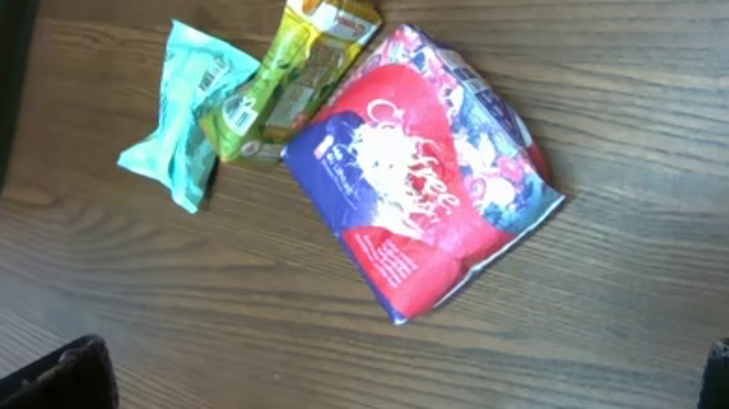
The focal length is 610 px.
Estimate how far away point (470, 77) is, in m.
0.337
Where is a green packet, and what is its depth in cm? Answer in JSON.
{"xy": [328, 28], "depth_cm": 37.9}
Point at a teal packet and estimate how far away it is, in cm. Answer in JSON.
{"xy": [208, 66], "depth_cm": 44.6}
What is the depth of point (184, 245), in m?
0.484
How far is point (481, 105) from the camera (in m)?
0.326
